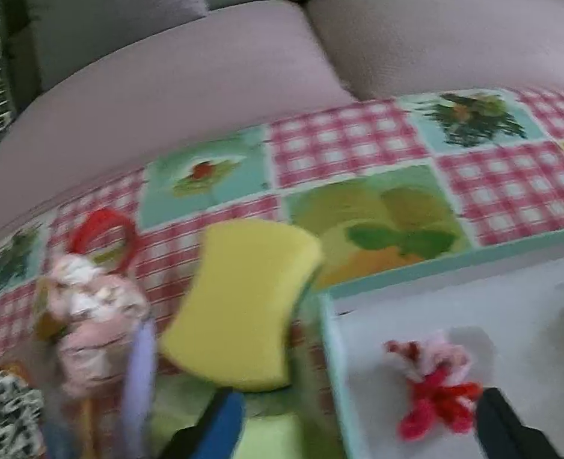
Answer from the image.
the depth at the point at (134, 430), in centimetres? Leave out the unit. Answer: 14.3
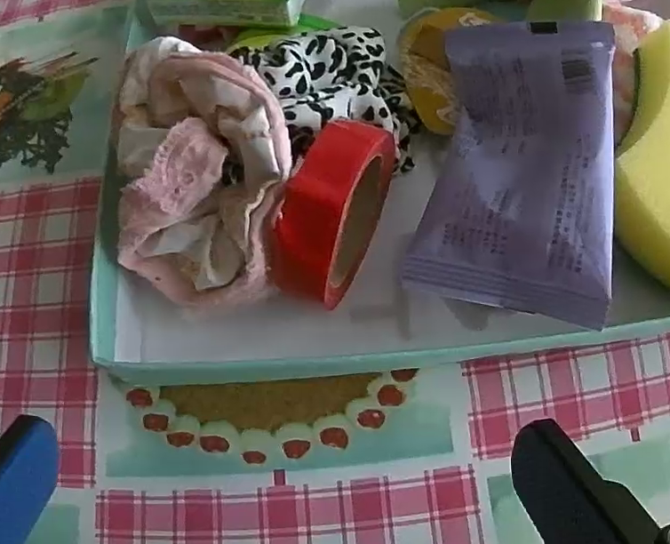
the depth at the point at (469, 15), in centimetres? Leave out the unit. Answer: 18.8
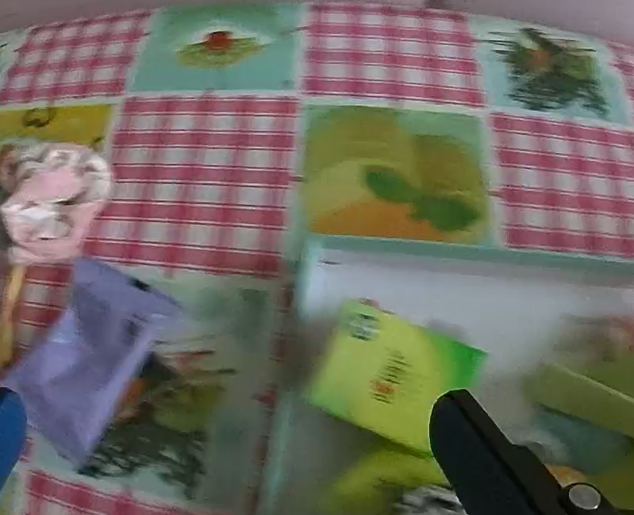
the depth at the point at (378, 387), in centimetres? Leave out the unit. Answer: 18.7
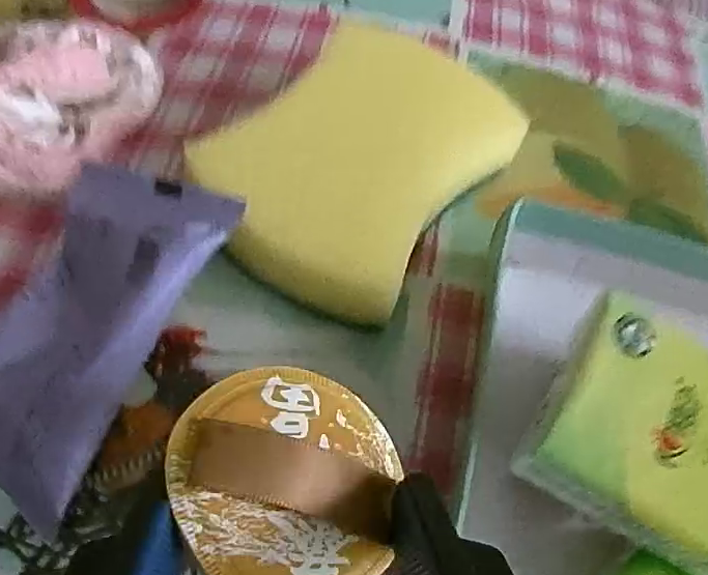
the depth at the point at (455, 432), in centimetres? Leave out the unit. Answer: 17.7
